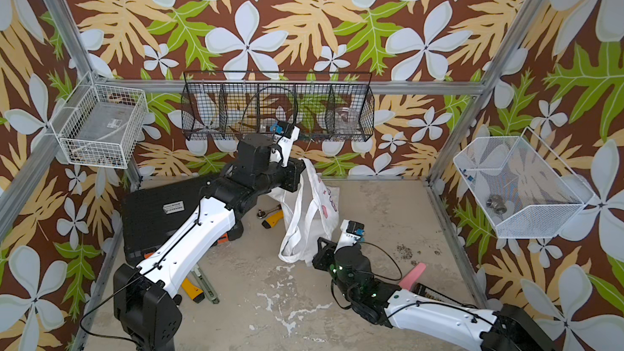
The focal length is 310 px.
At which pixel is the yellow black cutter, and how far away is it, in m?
(197, 295), 0.910 m
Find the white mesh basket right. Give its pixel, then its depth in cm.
(519, 185), 83.4 cm
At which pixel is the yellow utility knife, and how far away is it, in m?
(272, 221), 1.073 m
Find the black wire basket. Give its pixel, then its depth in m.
(317, 106), 0.993 m
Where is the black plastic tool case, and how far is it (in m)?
(161, 212), 1.038 m
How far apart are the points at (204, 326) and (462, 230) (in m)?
0.93
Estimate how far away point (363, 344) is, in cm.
84.7
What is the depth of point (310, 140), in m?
0.95
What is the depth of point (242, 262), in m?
1.00
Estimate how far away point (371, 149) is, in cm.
117.0
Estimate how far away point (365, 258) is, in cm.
63.4
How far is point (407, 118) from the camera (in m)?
1.06
